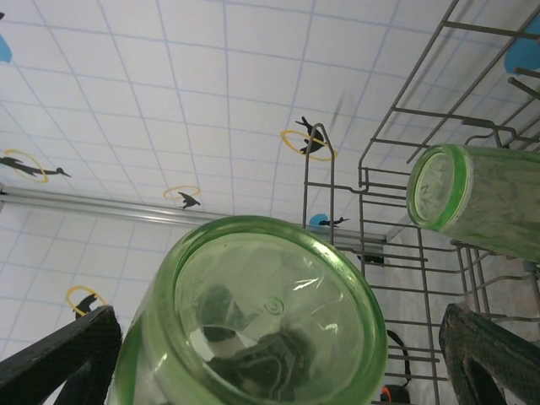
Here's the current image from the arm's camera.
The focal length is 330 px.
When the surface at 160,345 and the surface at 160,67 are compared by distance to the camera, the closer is the surface at 160,345.
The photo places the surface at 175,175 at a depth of 0.682 metres.
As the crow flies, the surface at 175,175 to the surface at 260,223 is 0.620 metres.
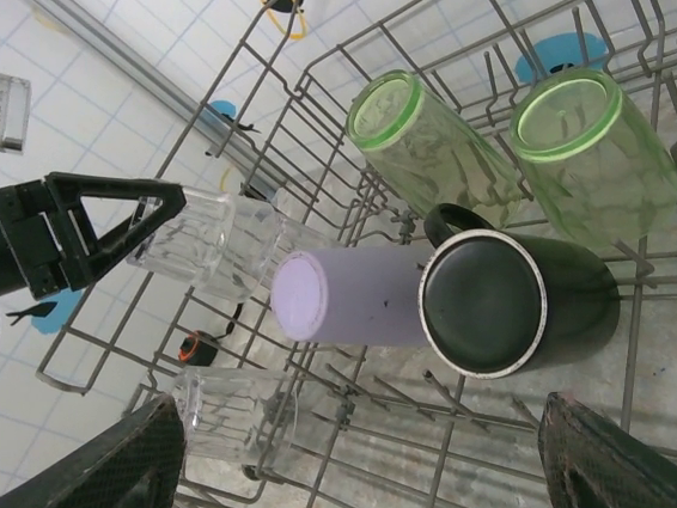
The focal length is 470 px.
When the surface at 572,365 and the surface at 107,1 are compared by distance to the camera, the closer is the surface at 572,365.
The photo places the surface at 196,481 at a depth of 0.548 metres.
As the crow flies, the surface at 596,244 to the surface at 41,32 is 0.782 metres.
